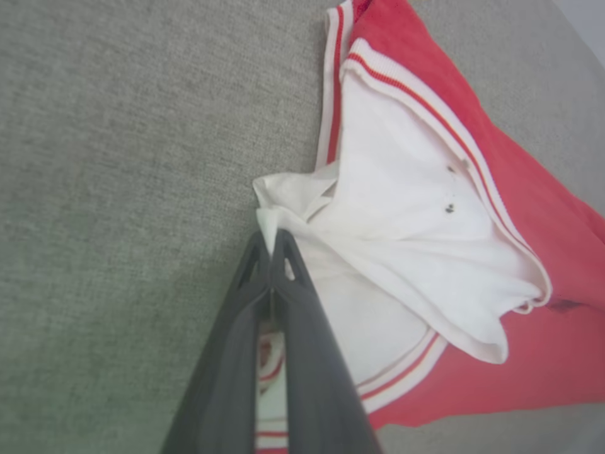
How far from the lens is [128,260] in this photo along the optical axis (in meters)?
0.098

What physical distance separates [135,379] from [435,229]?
137 mm

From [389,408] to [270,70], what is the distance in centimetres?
15.9

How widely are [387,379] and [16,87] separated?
174 mm

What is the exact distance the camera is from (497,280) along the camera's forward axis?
0.169 metres

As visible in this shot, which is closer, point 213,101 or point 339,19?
point 213,101

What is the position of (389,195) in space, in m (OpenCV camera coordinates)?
(0.037, -0.014, 0.134)

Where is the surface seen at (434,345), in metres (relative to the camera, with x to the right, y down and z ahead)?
(0.063, 0.057, 0.152)

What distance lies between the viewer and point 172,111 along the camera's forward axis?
105mm

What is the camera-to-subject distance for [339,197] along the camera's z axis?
0.123 m

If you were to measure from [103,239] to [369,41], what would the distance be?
127 millimetres

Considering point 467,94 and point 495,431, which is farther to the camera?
point 495,431

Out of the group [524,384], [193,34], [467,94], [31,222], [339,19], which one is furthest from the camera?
[524,384]

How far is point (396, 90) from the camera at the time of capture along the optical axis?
0.132 meters

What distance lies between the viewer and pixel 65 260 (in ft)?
0.294

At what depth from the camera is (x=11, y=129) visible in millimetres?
84

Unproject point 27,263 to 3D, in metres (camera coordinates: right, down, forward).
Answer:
(-0.080, 0.011, 0.085)

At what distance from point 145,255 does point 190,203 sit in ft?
0.074

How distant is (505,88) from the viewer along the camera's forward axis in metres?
0.209

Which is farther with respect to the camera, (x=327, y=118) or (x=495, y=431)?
(x=495, y=431)

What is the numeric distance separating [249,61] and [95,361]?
0.393 feet

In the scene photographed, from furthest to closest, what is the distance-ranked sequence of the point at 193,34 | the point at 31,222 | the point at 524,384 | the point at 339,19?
the point at 524,384
the point at 339,19
the point at 193,34
the point at 31,222

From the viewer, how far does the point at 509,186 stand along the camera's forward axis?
0.196 metres
